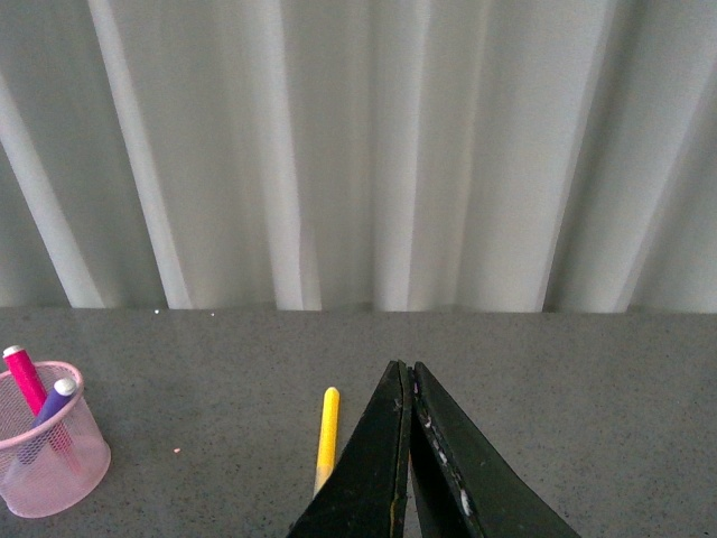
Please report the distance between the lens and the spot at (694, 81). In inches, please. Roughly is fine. Around 18in.
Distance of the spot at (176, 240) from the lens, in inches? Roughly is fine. The depth is 22in.
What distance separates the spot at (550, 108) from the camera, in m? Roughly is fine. Estimated at 0.49m.
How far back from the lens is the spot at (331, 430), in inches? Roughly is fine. It's 17in away.
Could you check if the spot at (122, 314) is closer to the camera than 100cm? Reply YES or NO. YES
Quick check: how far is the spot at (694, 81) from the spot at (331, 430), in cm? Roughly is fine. Best guess: 51cm.
